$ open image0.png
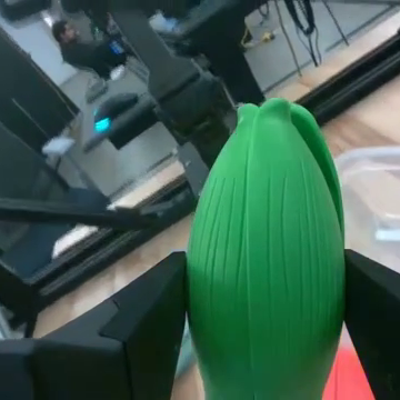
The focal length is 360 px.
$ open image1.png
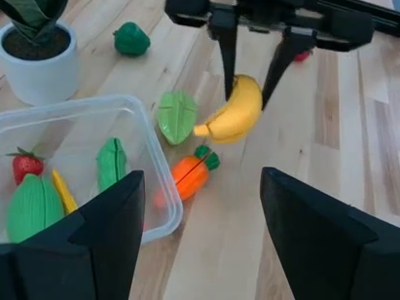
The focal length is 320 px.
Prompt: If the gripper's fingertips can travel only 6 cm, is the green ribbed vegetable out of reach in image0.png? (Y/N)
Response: N

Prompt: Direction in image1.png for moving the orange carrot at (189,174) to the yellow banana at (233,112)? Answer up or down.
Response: up

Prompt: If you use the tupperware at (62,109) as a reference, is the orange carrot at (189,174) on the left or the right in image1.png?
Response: right

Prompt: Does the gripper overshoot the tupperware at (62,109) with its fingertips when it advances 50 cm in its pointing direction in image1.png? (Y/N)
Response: Y

